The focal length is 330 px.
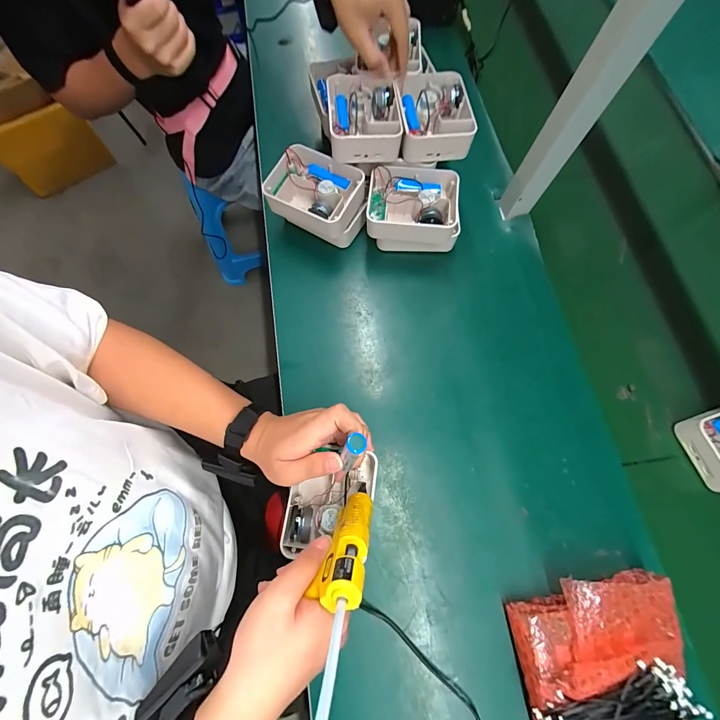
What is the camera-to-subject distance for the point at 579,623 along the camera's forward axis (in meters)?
0.348

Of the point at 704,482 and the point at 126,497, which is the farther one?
the point at 704,482

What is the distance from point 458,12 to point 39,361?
3.260ft

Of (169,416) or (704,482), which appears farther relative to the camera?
(704,482)

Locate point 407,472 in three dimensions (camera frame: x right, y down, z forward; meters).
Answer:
(0.064, 0.151, 0.439)

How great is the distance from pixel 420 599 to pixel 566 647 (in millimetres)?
156

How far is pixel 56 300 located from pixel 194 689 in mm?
380

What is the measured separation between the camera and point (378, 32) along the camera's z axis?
51.1cm

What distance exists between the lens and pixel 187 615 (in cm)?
36.5

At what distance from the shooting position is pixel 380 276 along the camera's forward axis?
526 mm

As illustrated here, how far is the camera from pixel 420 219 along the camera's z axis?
0.466 meters

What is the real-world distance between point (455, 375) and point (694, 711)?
404 mm

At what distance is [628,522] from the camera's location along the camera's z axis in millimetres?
414

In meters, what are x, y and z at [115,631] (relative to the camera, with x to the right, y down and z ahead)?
(-0.211, 0.234, 0.281)

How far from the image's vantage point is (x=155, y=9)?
434 millimetres

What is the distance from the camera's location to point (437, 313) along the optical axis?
507 millimetres

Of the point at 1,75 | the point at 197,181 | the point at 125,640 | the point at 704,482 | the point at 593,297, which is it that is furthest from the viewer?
the point at 1,75

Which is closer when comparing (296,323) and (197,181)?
(296,323)

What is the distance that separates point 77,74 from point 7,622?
0.723 metres

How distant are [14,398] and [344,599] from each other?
0.294m

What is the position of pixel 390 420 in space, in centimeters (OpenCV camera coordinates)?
(4.2, 8.5, 46.0)

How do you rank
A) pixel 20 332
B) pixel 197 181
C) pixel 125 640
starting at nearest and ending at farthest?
pixel 20 332 → pixel 125 640 → pixel 197 181

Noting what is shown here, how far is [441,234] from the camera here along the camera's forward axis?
46.9 centimetres
